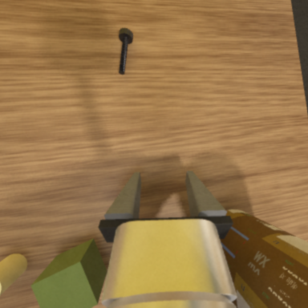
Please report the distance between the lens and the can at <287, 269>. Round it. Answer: 8 cm from the camera.
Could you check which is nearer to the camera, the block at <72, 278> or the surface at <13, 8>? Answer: The block at <72, 278> is closer.
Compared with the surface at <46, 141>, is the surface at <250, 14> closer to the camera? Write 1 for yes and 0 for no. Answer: 0
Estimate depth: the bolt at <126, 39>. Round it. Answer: Approximately 16 cm.
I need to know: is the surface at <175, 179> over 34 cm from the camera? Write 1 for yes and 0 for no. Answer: 0
